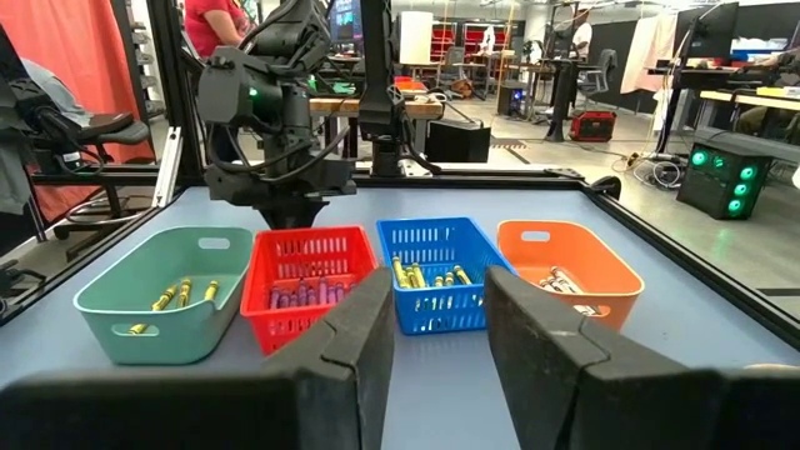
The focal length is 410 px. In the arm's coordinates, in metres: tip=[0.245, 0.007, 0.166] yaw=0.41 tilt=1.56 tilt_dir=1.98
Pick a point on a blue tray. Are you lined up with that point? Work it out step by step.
Blue tray: at (438, 243)
Spot straight below the gripper: below the picture
Offset right in the picture: about 0.037 m
Offset up in the picture: about 0.347 m
Picture right, in the arm's axes = (cos(yaw), sin(yaw)) = (cos(0.41), sin(0.41)) = (0.917, 0.399)
Picture up, in the arm's axes = (-sin(yaw), cos(yaw)) = (-0.399, 0.917)
Move = offset right * picture right + offset up * picture up = 0.037 * (0.917, 0.399) + 0.347 * (-0.399, 0.917) = (-0.105, 0.333) m
Target = tip + move = (0.245, 0.007) + (-0.105, 0.333) = (0.140, 0.340) m
Length of the move = sqrt((-0.105)^2 + 0.333^2) = 0.349 m
Lined up (within 0.02 m)? 0.349 >= 0.02, so no
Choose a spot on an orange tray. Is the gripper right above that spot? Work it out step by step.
Orange tray: at (540, 244)
Spot straight below the gripper: below the picture
Offset right in the picture: about 0.156 m
Offset up in the picture: about 0.340 m
Picture right, in the arm's axes = (cos(yaw), sin(yaw)) = (cos(0.41), sin(0.41)) = (0.917, 0.399)
Picture up, in the arm's axes = (-sin(yaw), cos(yaw)) = (-0.399, 0.917)
Move = offset right * picture right + offset up * picture up = 0.156 * (0.917, 0.399) + 0.340 * (-0.399, 0.917) = (0.007, 0.374) m
Target = tip + move = (0.245, 0.007) + (0.007, 0.374) = (0.252, 0.381) m
Length of the move = sqrt(0.007^2 + 0.374^2) = 0.374 m
Lined up (within 0.02 m)? 0.374 >= 0.02, so no
